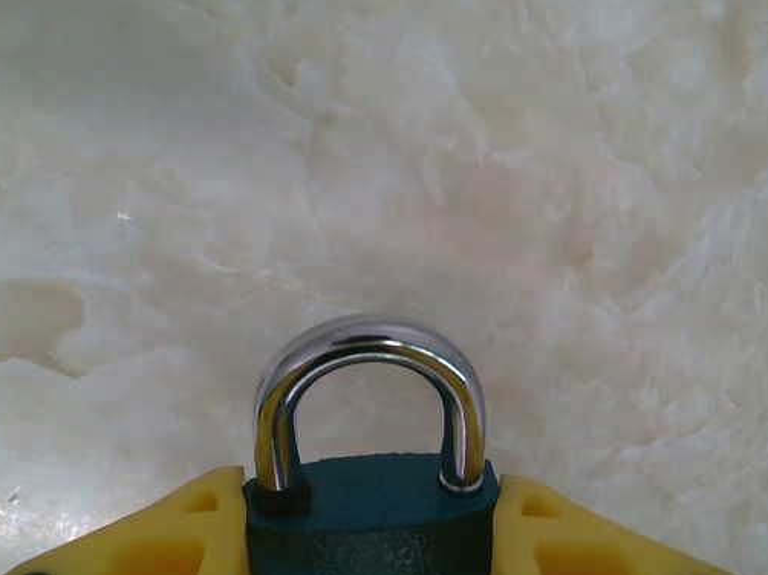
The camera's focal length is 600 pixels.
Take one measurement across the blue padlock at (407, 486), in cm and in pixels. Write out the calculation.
True size ~ 3.6 cm
Edge pixels: (245, 486), (497, 486)
Apparent size = 497 - 245 = 252 px
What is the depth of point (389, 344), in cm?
7.7
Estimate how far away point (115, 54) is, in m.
0.165
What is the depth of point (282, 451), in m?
0.081
